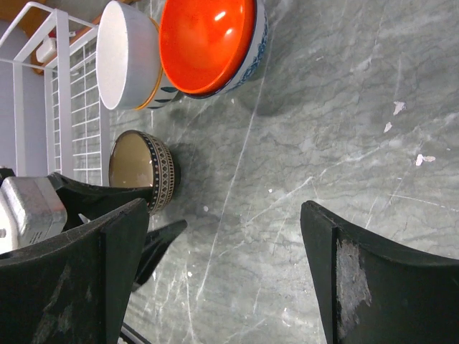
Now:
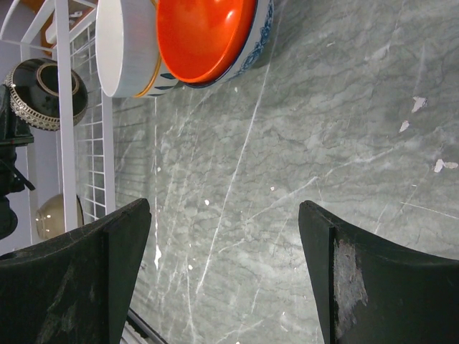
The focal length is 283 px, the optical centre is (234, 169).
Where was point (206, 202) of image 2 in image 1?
[205, 208]
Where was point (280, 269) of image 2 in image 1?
[281, 266]
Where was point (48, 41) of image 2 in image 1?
[39, 60]
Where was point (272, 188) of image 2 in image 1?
[270, 190]
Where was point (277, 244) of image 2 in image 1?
[276, 243]
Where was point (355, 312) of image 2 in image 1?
on the gripper
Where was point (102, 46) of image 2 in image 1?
[103, 62]
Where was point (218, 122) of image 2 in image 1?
[216, 132]
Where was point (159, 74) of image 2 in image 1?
[159, 88]
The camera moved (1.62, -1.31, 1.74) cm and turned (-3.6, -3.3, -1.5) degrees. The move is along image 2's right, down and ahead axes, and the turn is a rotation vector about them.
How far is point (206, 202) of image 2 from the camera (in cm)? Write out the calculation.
Match in image 1: (205, 208)
Lens distortion: small
Without the rotation = (205, 208) rotated by (3.6, 3.3, 1.5) degrees = (221, 189)
Disparity in x = 221 - 206 = 15 px
Pixels from centre = 221 - 234 = -13 px
Depth = (focal length · move right - pixels from centre · move ahead) / disparity = (283 · 1.62 - (-13) · 1.74) / 15 = (458.46 - (-22.62)) / 15 = 481.08 / 15 = 32.1 cm
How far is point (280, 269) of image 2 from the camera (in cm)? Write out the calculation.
Match in image 1: (281, 266)
Lens distortion: small
Without the rotation = (281, 266) rotated by (3.6, 3.3, 1.5) degrees = (295, 249)
Disparity in y = 249 - 269 = -20 px
Pixels from centre = 249 - 169 = 80 px
Depth = (focal length · move down - pixels from centre · move ahead) / disparity = (283 · (-1.31) - 80 · 1.74) / (-20) = (-370.73 - 139.2) / (-20) = -509.93 / (-20) = 25.5 cm
